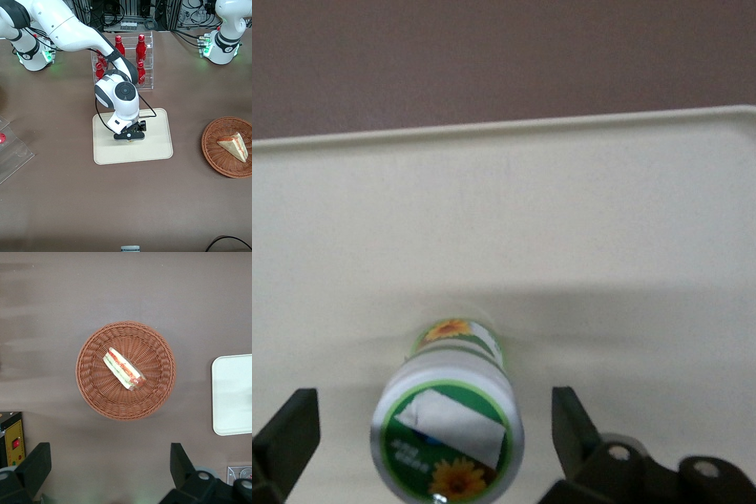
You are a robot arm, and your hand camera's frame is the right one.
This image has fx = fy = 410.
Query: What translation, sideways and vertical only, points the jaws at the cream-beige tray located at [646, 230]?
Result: right by 4.3 inches / up by 2.2 inches
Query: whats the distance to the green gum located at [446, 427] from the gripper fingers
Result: about 0.7 inches
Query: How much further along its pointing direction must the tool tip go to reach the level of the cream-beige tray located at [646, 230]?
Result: about 2.8 inches
